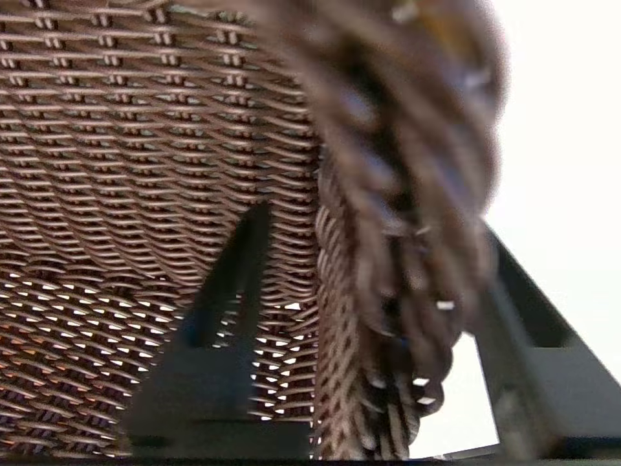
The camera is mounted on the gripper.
Operator: Check which of the point at column 601, row 252 and the point at column 576, row 74 is farther from the camera.
Robot: The point at column 601, row 252.
Operator: How far away does the point at column 567, row 116 sit from the point where this was shot? (in cm) A rough figure will do.
Robot: 21 centimetres.
Operator: How far is the point at column 570, row 239 from where the picture was taken? (in cm) A rough figure will do.
Robot: 25 centimetres.
